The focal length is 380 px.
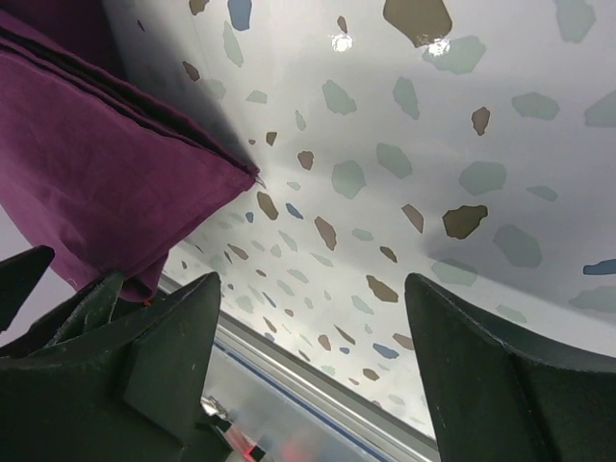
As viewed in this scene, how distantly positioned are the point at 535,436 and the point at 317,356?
251 mm

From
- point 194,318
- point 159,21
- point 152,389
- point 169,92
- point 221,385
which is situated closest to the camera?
point 152,389

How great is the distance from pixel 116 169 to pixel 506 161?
0.180 metres

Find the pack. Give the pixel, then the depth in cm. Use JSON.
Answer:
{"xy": [106, 174], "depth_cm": 19.7}

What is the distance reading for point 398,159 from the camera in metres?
0.137

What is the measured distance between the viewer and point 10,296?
9.16 inches

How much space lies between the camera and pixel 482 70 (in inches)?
3.99

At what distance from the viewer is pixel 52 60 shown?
157 mm

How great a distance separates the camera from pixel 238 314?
36.4 centimetres

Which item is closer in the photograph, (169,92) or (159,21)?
(159,21)

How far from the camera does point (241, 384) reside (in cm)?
53.6

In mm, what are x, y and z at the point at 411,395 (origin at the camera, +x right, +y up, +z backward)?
(62, -103, -245)

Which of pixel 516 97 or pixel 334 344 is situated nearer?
pixel 516 97

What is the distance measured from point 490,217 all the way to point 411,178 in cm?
3.0

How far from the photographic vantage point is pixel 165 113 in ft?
0.589

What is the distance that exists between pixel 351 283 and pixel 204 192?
3.71 inches

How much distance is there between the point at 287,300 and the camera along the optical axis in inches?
10.81

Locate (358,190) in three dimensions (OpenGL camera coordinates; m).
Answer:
(0.018, 0.020, -0.160)
